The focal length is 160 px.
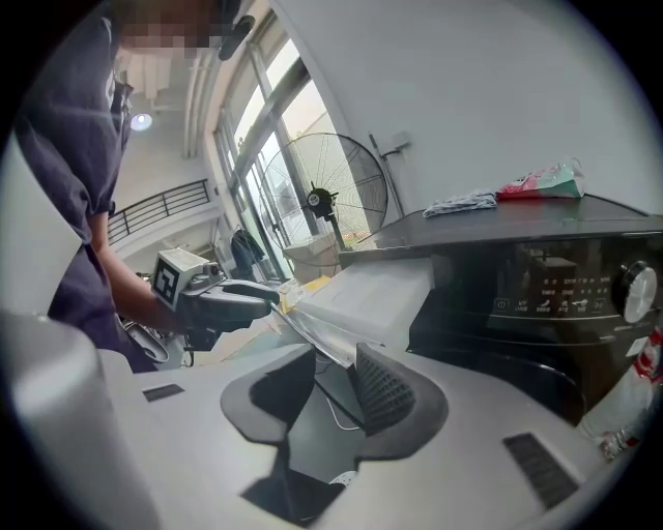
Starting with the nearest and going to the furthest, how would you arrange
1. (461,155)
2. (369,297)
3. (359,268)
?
(369,297) < (359,268) < (461,155)

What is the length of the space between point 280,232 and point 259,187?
0.88m

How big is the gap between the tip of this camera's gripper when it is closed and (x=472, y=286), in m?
0.19

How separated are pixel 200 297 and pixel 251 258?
335.9 cm

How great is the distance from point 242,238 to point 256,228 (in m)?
0.40

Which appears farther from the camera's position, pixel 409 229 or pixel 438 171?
pixel 438 171

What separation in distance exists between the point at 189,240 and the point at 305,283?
484.2 cm

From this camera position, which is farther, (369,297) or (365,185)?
(365,185)

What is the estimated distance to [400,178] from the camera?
802mm

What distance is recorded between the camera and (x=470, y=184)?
0.58m

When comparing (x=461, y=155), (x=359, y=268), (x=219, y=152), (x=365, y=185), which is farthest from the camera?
(x=219, y=152)

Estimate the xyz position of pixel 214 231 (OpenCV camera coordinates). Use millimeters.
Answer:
(-3904, -1141, 4361)

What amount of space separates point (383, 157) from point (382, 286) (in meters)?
0.89

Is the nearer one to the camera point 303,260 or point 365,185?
point 365,185

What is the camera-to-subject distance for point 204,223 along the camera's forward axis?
4.12 m

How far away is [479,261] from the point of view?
14.0 cm

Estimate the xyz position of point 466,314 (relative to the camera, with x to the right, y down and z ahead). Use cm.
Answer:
(17.9, 6.5, 16.8)

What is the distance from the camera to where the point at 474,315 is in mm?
159

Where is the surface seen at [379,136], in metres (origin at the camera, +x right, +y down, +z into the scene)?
(0.273, -0.773, 0.752)

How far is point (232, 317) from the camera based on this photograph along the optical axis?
0.619 ft

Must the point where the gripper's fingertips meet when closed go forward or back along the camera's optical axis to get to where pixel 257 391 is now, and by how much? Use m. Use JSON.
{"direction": "back", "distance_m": 0.055}

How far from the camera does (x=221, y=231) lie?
4338 mm

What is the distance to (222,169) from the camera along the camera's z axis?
3299 mm

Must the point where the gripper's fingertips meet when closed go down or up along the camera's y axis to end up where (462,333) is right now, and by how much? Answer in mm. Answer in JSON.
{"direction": "down", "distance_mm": 45}

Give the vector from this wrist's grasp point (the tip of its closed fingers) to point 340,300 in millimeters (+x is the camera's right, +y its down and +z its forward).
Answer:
(16, -3, 113)

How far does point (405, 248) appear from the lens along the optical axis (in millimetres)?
217

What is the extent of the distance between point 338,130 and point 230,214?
3.79 m
